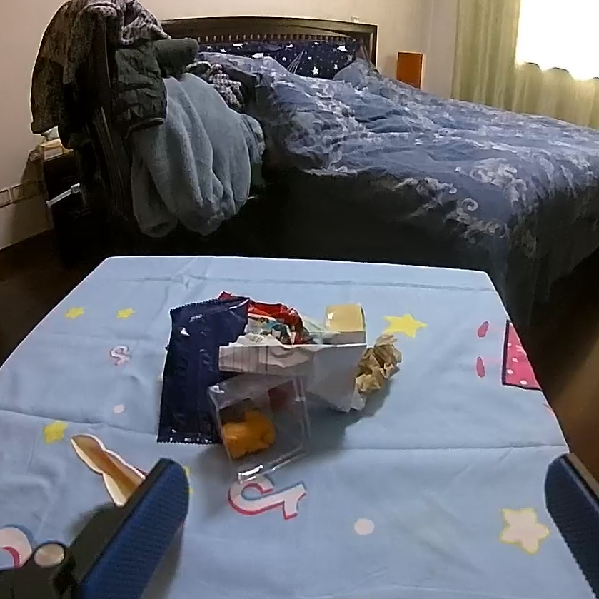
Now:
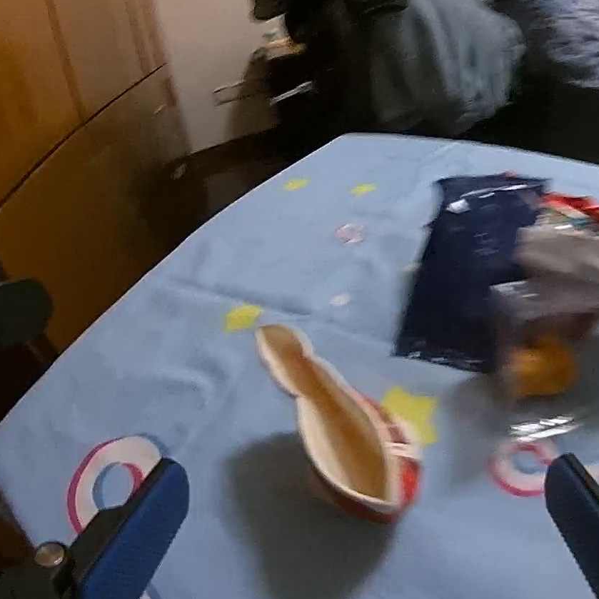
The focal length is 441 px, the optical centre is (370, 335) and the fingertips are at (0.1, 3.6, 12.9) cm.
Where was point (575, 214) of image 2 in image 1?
[270, 319]
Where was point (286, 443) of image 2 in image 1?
[104, 511]
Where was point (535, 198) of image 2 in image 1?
[244, 310]
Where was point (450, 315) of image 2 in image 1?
[187, 410]
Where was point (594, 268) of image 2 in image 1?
[266, 365]
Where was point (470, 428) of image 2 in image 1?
[212, 480]
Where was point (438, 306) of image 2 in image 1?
[178, 406]
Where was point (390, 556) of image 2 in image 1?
[182, 565]
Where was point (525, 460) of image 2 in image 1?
[251, 493]
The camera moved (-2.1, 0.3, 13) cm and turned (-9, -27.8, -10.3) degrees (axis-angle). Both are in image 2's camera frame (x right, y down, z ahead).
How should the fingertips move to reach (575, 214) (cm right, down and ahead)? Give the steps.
Match in image 1: (270, 319)
Lens distortion: too large to triangulate
Estimated depth ≈ 25.2 cm
Right of the camera ≈ 13.1 cm
Down from the camera ≈ -7.7 cm
Offset = (right, down, depth) - fingertips = (13.1, -7.7, 25.2) - (0.1, 3.6, 12.9) = (13.0, -11.3, 12.3) cm
Between the fingers? no
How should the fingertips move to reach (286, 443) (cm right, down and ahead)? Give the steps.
Match in image 1: (104, 511)
Lens distortion: too large to triangulate
Estimated depth ≈ 21.2 cm
Right of the camera ≈ -4.2 cm
Down from the camera ≈ 5.4 cm
Offset = (right, down, depth) - fingertips = (-4.2, 5.4, 21.2) - (0.1, 3.6, 12.9) = (-4.3, 1.8, 8.3) cm
Between the fingers? no
